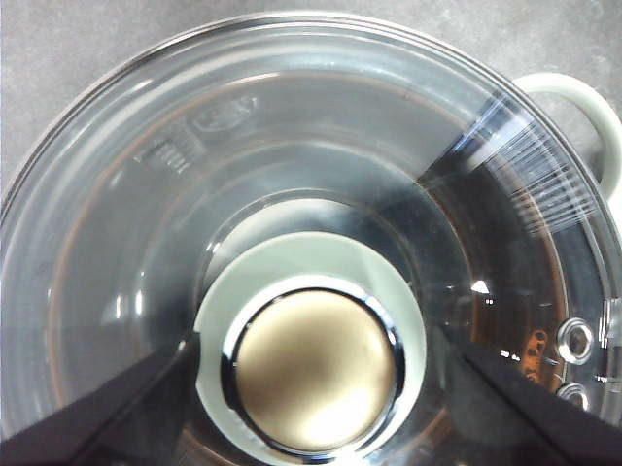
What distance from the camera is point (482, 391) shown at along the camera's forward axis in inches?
3.62

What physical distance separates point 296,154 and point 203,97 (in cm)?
7.9

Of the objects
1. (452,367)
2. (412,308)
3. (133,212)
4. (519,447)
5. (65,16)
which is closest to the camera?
(519,447)

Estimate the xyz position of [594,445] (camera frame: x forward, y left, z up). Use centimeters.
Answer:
(7.1, -4.4, -3.4)

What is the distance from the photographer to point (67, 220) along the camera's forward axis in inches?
6.86

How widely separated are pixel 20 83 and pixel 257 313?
0.986 feet

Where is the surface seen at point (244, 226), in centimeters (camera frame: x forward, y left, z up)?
(26.5, 4.8, 0.3)

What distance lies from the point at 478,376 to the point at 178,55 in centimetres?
14.5

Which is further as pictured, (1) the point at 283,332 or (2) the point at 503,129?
(2) the point at 503,129

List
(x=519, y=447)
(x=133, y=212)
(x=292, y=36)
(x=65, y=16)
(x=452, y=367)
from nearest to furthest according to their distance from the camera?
(x=519, y=447) < (x=452, y=367) < (x=292, y=36) < (x=133, y=212) < (x=65, y=16)

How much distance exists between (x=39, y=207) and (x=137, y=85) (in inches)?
2.28

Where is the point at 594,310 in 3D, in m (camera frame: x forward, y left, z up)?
(0.170, -0.104, -0.030)

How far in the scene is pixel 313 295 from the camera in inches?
4.35

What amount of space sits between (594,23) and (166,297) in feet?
1.16

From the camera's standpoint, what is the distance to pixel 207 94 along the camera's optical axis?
0.577 ft

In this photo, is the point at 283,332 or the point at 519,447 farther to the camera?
the point at 283,332

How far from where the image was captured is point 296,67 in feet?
0.58

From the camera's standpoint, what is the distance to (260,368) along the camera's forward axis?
4.29 inches

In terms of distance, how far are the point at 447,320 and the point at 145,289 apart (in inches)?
6.81

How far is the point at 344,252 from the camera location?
12.3 centimetres

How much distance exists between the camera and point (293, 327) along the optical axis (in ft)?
0.36

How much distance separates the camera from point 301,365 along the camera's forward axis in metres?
0.11

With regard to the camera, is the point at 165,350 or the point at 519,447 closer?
the point at 519,447
